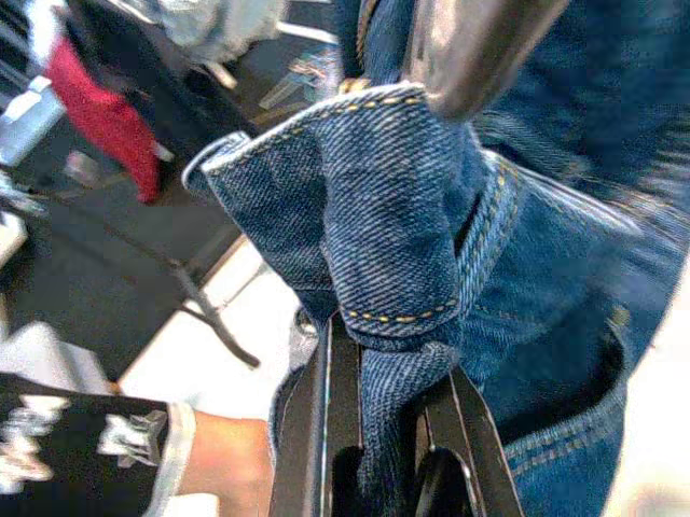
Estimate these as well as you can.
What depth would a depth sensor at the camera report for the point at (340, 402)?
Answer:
About 2.8 inches from the camera.
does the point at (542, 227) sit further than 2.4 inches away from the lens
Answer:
yes
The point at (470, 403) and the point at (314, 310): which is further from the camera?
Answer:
Probably the point at (314, 310).
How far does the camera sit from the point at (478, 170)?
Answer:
It's 3.1 inches away.
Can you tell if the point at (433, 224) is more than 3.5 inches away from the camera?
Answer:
no
